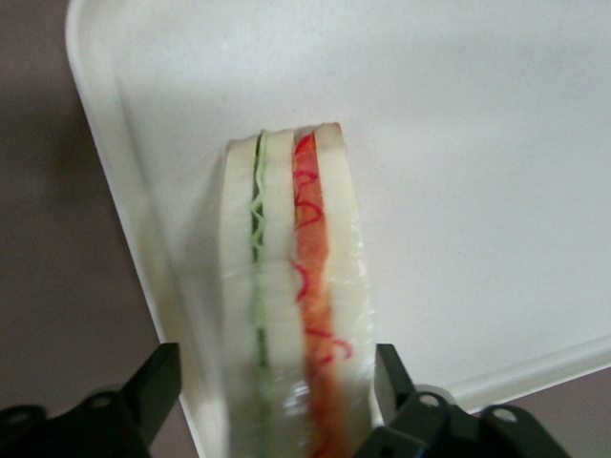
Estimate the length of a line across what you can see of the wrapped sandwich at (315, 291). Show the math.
Actual span ~ 4.8 cm
Opposite edges: (222, 298), (367, 288)
Apparent span = sqrt((367 - 222)**2 + (298 - 288)**2) = 145 px
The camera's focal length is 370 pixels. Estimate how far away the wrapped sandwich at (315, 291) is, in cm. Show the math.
Distance = focal length * actual span / apparent span = 370 * 4.8 / 145 = 12.2 cm
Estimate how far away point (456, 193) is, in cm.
19.5
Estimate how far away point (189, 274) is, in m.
0.167
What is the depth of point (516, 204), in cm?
21.1
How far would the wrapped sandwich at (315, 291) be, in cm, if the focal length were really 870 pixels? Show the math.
Distance = focal length * actual span / apparent span = 870 * 4.8 / 145 = 28.8 cm
